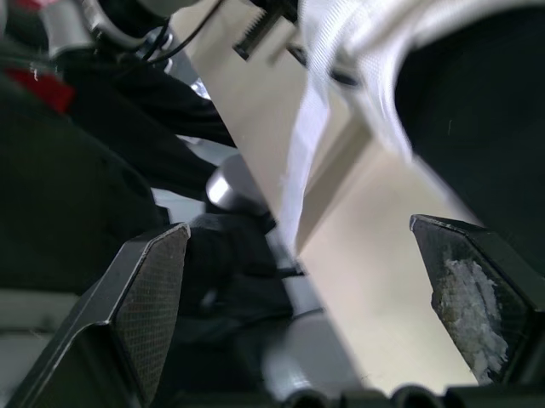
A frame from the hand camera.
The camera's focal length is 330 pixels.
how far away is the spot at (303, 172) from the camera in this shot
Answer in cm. 21.6 cm.
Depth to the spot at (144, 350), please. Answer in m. 0.070 m.
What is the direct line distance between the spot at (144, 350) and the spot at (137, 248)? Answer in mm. 22 mm.
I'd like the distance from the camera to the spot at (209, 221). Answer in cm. 37.9 cm.
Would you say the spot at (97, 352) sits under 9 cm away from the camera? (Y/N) Y.
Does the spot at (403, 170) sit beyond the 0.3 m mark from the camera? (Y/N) N.
